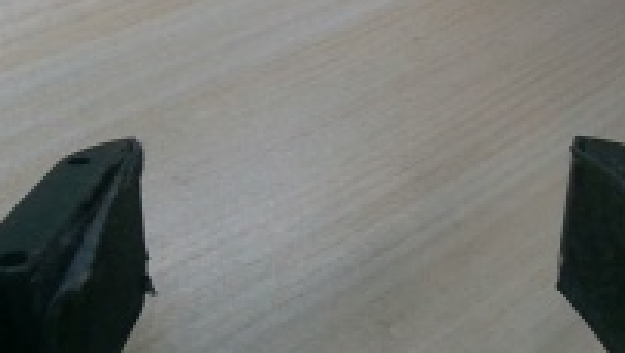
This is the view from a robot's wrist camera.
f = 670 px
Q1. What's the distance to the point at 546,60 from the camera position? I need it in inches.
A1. 6.3 inches

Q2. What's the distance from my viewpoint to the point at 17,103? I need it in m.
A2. 0.130 metres

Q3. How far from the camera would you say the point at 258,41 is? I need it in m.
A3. 0.148 metres

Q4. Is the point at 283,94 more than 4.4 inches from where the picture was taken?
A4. Yes

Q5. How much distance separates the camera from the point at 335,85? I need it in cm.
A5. 14.6 centimetres

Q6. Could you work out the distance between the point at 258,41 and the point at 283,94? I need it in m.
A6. 0.015 metres

